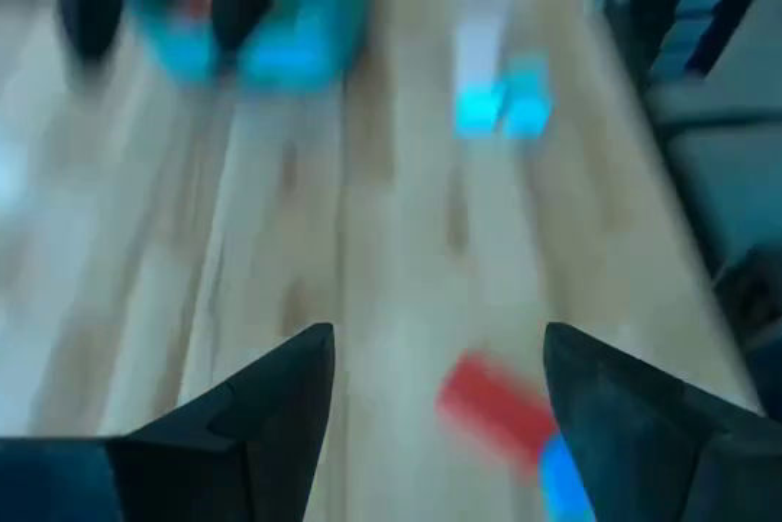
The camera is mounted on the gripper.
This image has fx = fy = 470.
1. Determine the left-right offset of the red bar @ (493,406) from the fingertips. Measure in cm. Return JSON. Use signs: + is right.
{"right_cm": 3.7}
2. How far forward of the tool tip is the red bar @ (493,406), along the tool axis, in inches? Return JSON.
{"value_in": 4.1}
